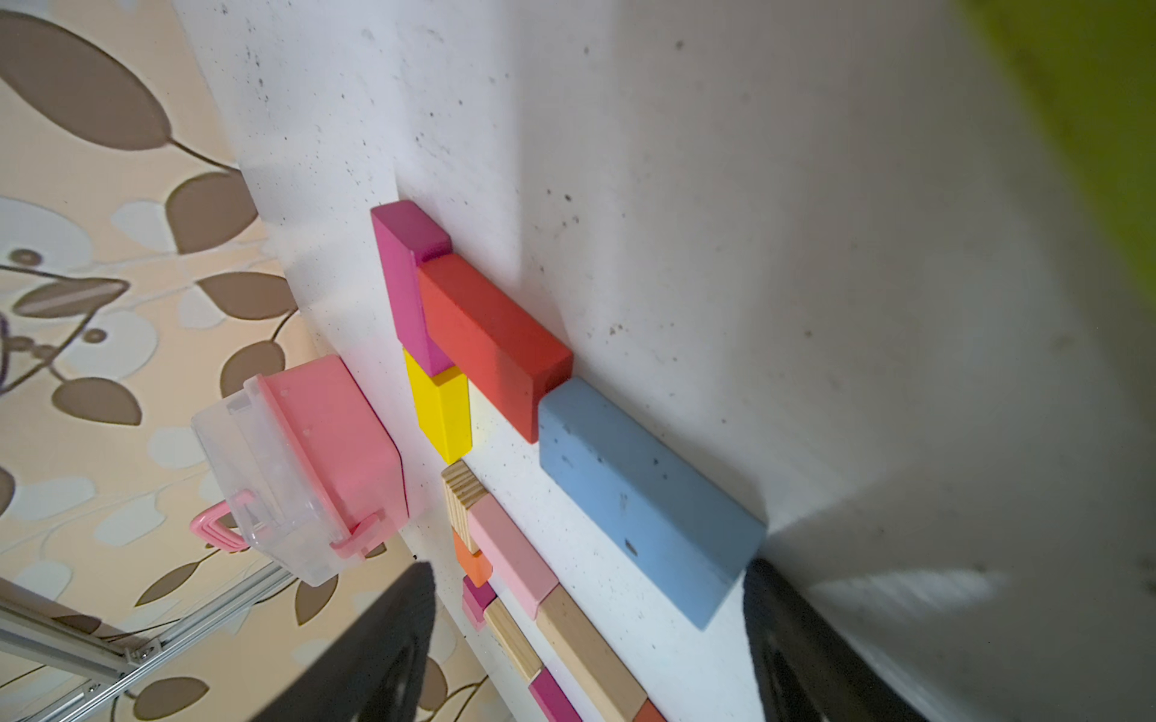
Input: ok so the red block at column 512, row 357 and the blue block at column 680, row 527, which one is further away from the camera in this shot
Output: The red block, by depth.
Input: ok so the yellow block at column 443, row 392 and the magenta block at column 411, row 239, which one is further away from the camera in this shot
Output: The yellow block, by depth.
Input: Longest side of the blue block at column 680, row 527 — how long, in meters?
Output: About 0.058 m.
